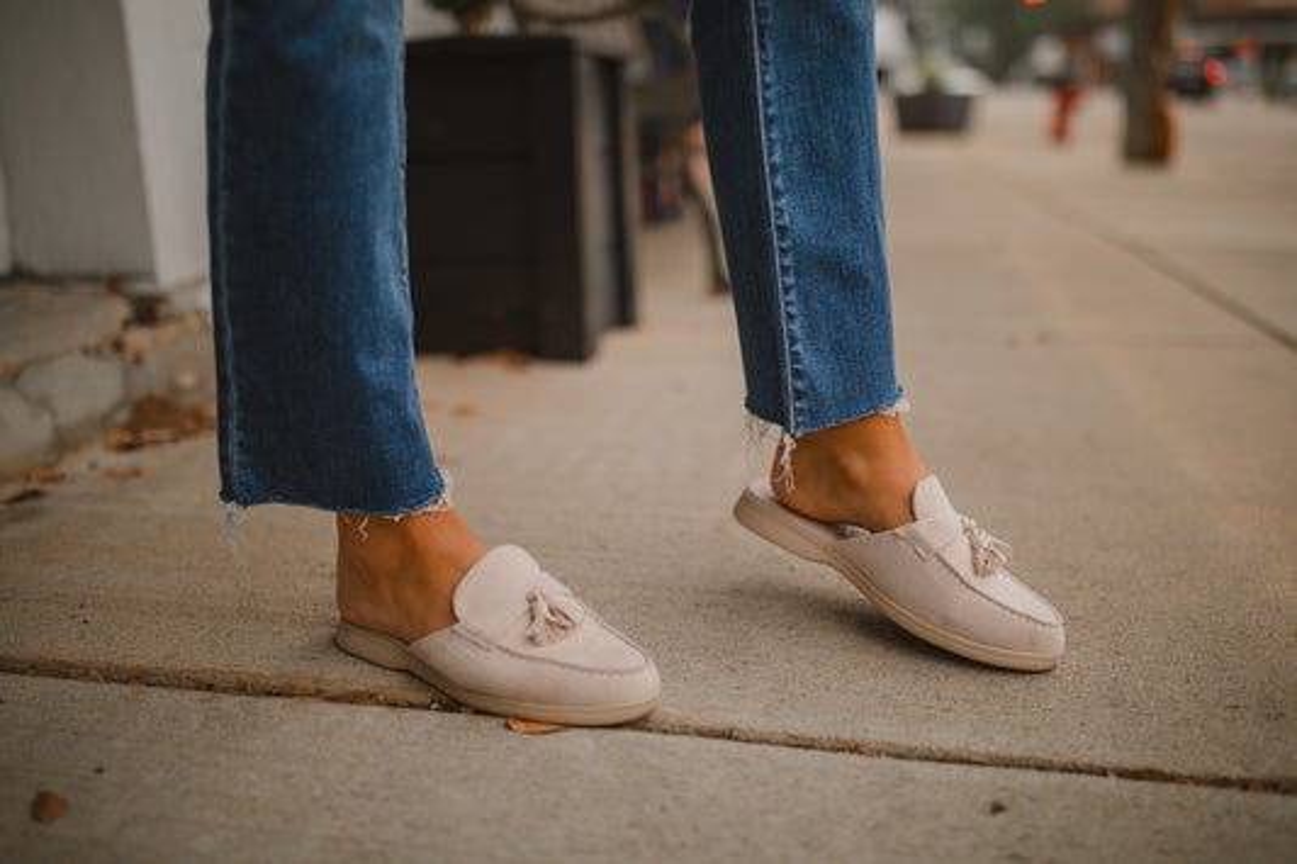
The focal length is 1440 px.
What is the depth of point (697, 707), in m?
0.989
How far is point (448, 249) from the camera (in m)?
1.959
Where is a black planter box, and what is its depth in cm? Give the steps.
Location: (519, 195)
Edges: (509, 37), (526, 351)
Size in pixels = √((526 − 509)² + (351 − 37)²) = 314 px
True size ≈ 42.2 cm
Depth = focal length × true size / size in pixels = 1440 × 42.2 / 314 = 193.5 cm
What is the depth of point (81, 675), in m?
1.030
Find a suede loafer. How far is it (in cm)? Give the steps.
Location: (925, 575)
Edges: (743, 492), (1062, 638)
Size in pixels = √((1062 − 743)² + (638 − 492)²) = 351 px
True size ≈ 25.4 cm
Depth = focal length × true size / size in pixels = 1440 × 25.4 / 351 = 104.2 cm
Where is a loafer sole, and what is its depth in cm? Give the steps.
Location: (475, 699)
Edges: (334, 641), (650, 711)
Size in pixels = √((650 − 334)² + (711 − 641)²) = 324 px
True size ≈ 23.2 cm
Depth = focal length × true size / size in pixels = 1440 × 23.2 / 324 = 103.1 cm
